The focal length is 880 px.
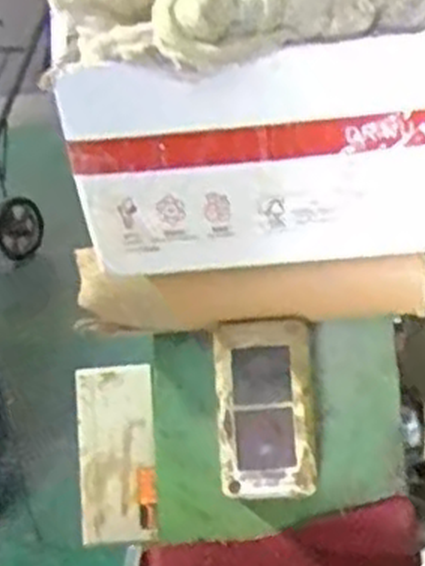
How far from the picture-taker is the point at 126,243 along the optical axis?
363mm

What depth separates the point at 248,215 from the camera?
0.354 meters

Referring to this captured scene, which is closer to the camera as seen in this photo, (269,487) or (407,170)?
(407,170)

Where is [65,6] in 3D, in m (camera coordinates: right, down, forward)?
(-0.058, -0.109, 0.368)

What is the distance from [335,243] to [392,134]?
0.154ft

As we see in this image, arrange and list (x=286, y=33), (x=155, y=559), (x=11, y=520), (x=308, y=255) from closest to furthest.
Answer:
(x=286, y=33), (x=308, y=255), (x=155, y=559), (x=11, y=520)

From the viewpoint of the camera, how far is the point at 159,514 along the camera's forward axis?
42.4 cm

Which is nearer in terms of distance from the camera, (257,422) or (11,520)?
(257,422)

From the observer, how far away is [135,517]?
423 millimetres

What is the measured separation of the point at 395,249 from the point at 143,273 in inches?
4.12

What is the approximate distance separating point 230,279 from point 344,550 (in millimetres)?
142

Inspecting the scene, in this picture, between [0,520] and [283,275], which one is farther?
[0,520]

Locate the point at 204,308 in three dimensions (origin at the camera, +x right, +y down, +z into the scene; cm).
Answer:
(-0.3, 1.2, 39.5)

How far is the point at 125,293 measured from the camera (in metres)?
0.390

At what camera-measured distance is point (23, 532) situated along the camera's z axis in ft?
7.616

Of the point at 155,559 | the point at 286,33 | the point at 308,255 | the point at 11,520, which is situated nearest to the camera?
the point at 286,33

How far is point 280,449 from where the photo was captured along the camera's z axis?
0.376 metres

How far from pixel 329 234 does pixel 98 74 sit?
0.346 feet

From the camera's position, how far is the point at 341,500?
15.74 inches

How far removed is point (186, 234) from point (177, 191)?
0.72 inches

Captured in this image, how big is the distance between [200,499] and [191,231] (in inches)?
5.56

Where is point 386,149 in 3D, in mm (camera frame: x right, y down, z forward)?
(66, -50, 338)

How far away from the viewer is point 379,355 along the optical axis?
0.428 meters
